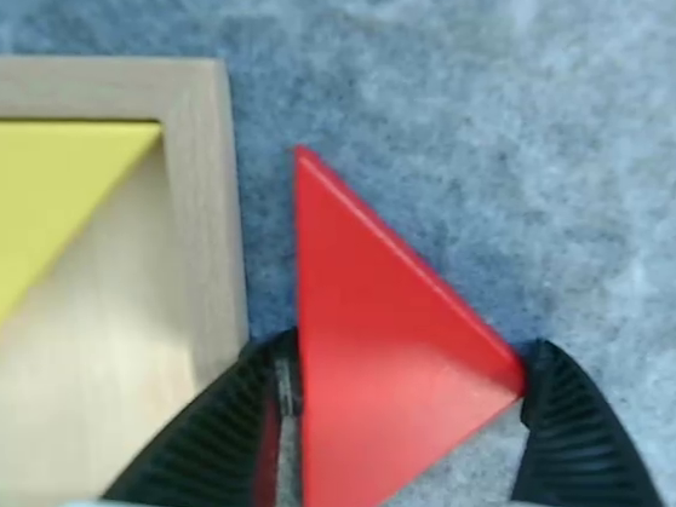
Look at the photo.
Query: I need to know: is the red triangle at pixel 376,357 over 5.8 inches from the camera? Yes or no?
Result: no
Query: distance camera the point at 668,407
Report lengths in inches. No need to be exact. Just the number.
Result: 5
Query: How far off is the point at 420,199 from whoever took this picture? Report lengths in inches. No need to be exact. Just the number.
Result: 4
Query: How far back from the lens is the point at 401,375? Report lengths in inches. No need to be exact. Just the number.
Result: 4
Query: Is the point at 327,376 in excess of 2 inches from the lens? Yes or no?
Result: yes
